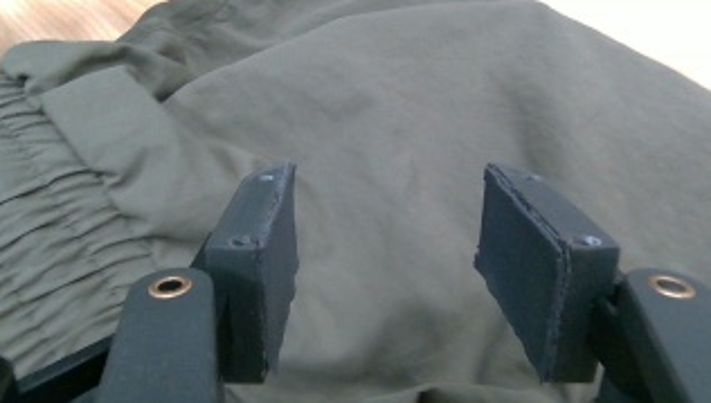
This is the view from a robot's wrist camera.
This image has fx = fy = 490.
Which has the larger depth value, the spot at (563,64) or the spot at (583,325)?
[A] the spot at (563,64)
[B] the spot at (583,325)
A
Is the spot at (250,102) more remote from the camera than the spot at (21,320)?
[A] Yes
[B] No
A
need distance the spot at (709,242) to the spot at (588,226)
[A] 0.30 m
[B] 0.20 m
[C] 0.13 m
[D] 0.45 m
C
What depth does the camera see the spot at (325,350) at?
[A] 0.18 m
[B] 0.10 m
A
